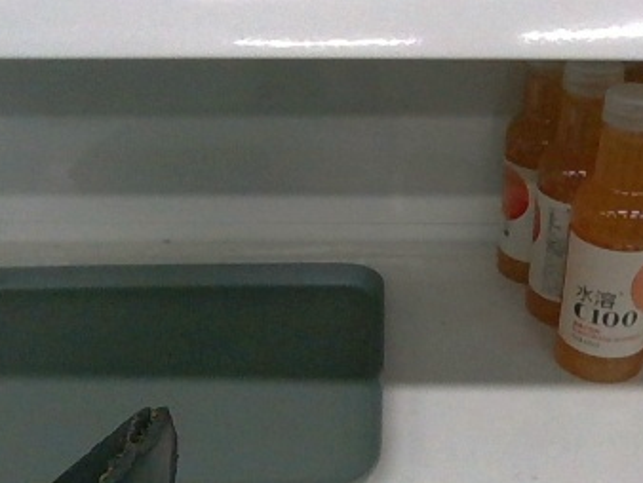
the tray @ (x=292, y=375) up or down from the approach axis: Down.
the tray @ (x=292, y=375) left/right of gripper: Left.
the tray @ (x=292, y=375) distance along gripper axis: 13.0 inches.
